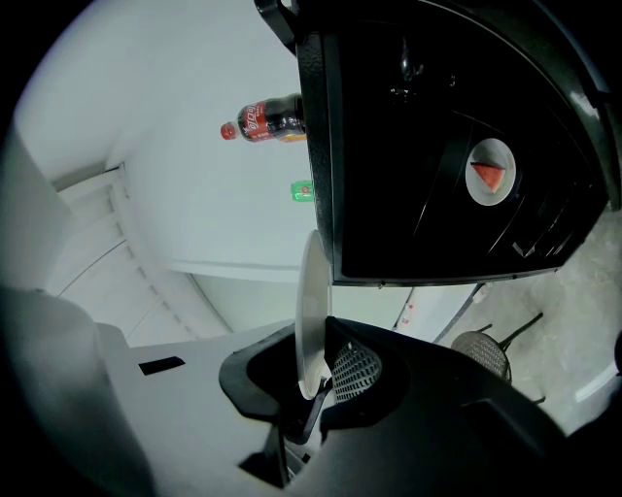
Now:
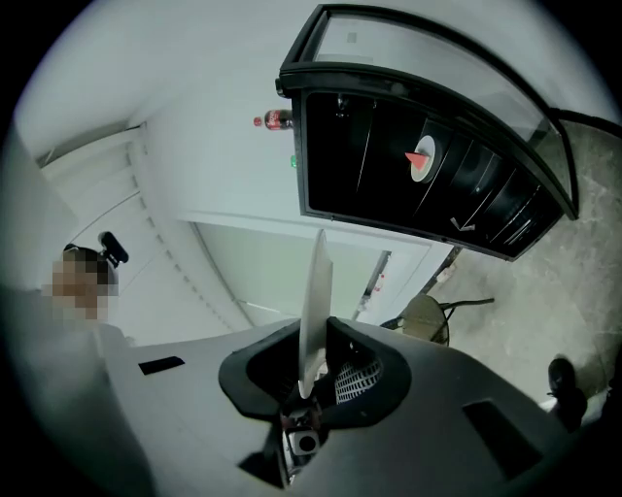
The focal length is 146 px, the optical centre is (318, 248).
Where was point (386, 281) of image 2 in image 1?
[414, 311]
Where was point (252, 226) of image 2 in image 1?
[251, 276]
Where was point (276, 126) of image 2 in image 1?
[261, 131]
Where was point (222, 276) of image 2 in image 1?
[226, 323]
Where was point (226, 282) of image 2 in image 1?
[232, 330]
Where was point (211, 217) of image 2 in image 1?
[203, 268]
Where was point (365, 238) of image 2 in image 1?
hidden
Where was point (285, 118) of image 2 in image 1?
[278, 115]
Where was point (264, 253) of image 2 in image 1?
[271, 300]
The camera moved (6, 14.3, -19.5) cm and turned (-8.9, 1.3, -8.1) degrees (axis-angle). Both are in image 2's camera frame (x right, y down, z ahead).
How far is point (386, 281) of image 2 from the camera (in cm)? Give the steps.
In image 1: (414, 311)
Lens distortion: too large to triangulate
Depth ≈ 127.1 cm
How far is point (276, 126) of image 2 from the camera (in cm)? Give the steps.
In image 1: (261, 131)
Lens distortion: too large to triangulate
Depth ≈ 33.7 cm
